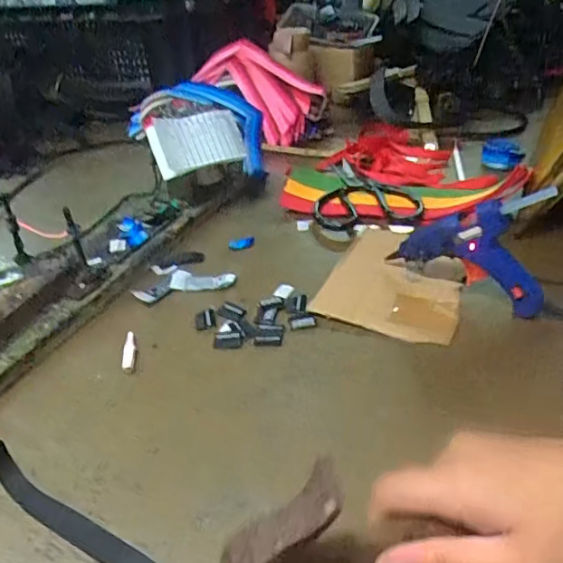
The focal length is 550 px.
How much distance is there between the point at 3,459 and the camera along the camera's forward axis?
360 mm

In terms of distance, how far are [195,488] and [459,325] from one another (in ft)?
0.864

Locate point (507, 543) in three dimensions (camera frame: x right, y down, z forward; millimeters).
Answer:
(91, 106, 221)

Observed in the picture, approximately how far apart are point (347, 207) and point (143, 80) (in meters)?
0.614

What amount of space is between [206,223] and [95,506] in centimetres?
35.6

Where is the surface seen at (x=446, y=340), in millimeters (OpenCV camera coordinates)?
(141, 51, 467)

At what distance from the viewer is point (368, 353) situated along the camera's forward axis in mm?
459

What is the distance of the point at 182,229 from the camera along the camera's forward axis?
626 millimetres

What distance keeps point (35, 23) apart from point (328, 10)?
0.533 metres

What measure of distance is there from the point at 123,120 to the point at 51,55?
0.170 m

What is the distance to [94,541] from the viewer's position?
331mm

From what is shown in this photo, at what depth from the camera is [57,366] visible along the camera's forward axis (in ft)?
1.496

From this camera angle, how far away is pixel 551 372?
440 millimetres

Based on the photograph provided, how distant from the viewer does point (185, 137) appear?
621 mm

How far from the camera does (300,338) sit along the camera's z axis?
0.478m

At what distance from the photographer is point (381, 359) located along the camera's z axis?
454mm

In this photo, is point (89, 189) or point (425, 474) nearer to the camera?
point (425, 474)

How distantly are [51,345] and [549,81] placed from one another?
3.534 ft

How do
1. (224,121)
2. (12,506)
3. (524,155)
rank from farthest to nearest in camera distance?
(524,155)
(224,121)
(12,506)

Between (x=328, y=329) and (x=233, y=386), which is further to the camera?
(x=328, y=329)

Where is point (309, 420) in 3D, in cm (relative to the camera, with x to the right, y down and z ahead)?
(2.1, 10.3, 40.6)

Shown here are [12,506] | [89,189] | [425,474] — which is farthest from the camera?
[89,189]

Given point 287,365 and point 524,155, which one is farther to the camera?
point 524,155
